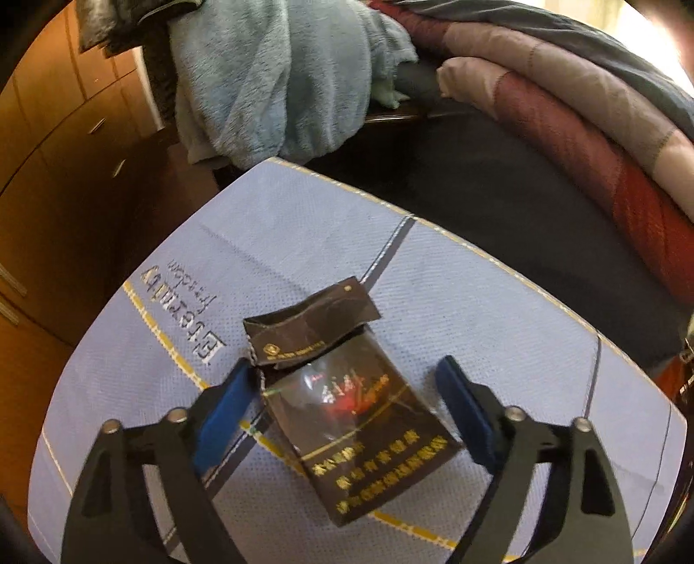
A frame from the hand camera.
- is the camera less than 80 mm away from the desk at (498,313)
Yes or no?
- no
- Which of the two, the point at (352,204) or the dark flattened cigarette pack at (347,416), is further from the camera?
- the point at (352,204)
- Say the depth of the point at (245,393).
- 99 mm
- From this vantage point, how far off is the point at (423,423)?
- 85 mm
- Quick one: depth of the point at (349,421)?
- 88 mm
- Is the point at (352,297) more remote from the camera than the point at (423,255)? Yes or no?
- no
- Camera distance of the point at (184,361)?
- 120 mm
